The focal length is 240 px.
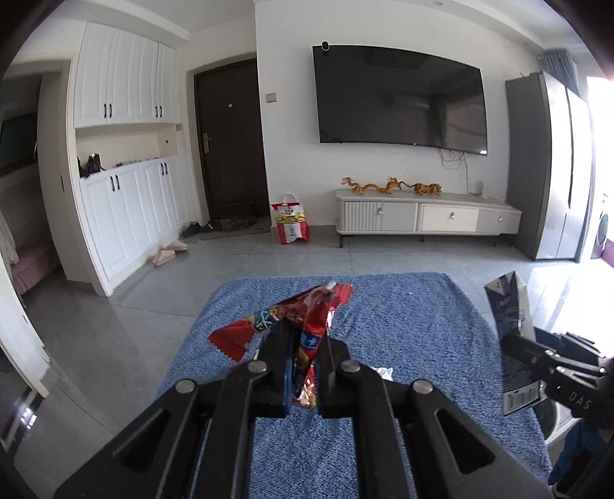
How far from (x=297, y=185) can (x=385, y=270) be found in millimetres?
1034

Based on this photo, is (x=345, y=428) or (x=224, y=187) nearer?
(x=345, y=428)

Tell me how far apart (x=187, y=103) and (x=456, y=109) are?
2845 mm

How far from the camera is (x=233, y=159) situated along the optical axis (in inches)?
99.55

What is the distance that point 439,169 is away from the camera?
1.741 m

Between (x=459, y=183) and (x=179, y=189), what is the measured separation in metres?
2.953

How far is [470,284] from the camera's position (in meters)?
1.249

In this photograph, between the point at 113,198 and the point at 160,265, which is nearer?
the point at 113,198

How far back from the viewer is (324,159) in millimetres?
1834

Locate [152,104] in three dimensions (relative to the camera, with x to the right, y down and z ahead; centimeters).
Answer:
(-156.8, -159.4, 167.4)

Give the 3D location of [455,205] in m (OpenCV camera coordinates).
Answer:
(1.224, -0.426, 1.598)

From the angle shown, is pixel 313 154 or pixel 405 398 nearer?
pixel 405 398

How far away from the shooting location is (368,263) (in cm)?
160.7

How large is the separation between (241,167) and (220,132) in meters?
0.534

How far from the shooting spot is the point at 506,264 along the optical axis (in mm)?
1404

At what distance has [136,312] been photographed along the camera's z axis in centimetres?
128.2

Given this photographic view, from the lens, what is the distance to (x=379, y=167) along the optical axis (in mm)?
1792

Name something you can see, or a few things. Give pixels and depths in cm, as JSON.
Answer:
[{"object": "white TV cabinet", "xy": [426, 216], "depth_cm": 167.5}, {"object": "blue rug", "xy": [403, 326], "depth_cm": 40.8}, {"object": "crumpled red snack bag", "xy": [291, 318], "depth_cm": 11.2}]
